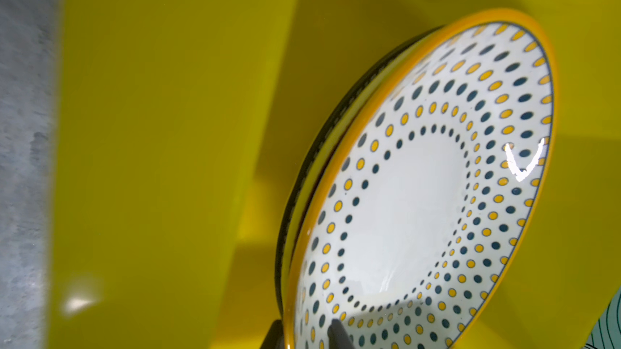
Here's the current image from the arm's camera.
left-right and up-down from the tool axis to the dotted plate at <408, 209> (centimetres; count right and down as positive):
(6.4, -1.2)
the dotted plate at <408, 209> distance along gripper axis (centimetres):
6.7
